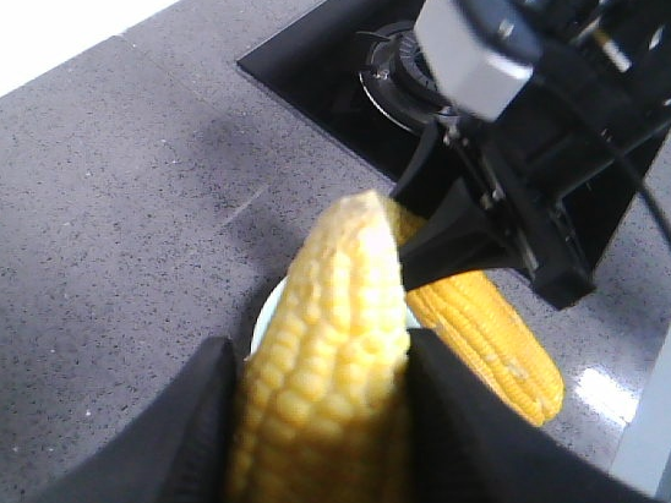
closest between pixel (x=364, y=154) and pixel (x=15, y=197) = pixel (x=15, y=197)
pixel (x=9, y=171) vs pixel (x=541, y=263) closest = pixel (x=541, y=263)
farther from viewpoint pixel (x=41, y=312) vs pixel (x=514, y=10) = pixel (x=41, y=312)
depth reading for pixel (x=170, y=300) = 47.8 centimeters
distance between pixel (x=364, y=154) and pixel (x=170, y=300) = 24.2 centimeters
